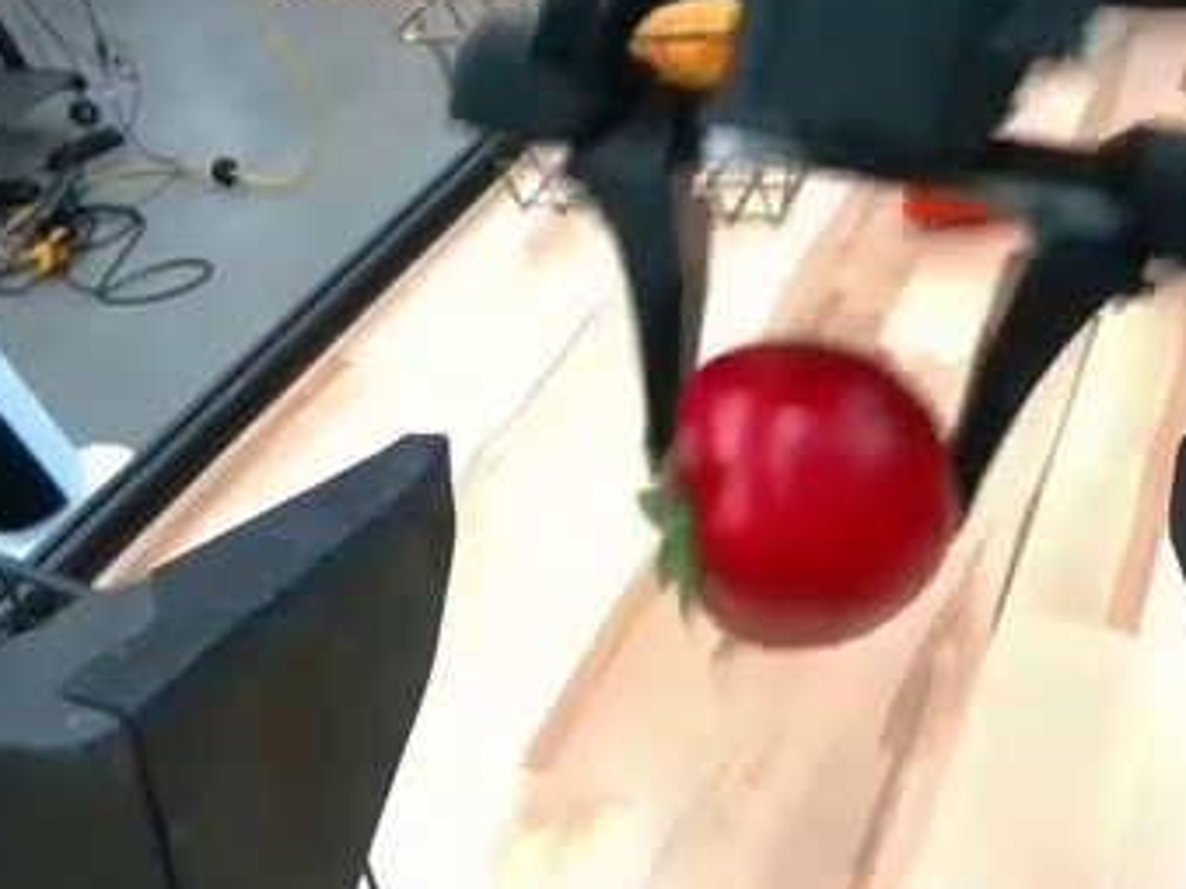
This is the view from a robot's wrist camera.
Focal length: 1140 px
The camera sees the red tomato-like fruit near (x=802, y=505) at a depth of 9.2 inches.
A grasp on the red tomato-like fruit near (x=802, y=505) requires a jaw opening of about 2.5 inches.
